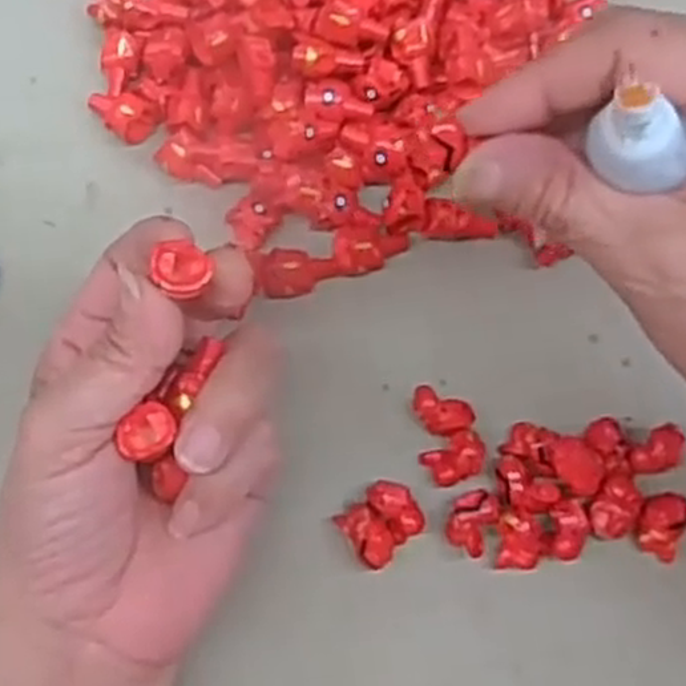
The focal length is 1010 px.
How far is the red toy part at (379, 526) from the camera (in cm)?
33.2
